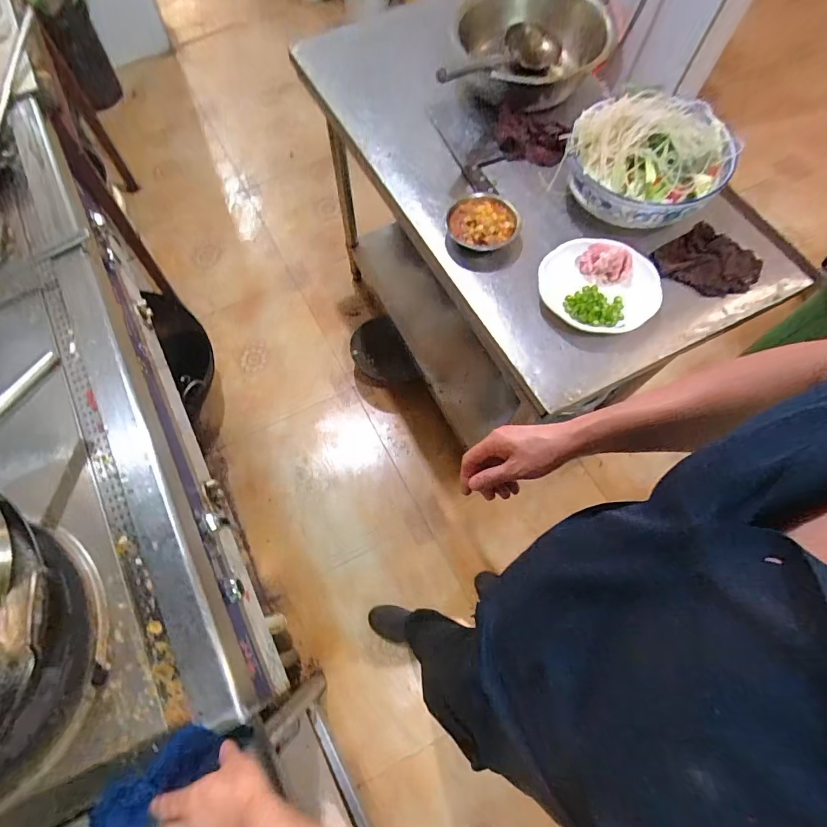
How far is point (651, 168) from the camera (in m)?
0.833
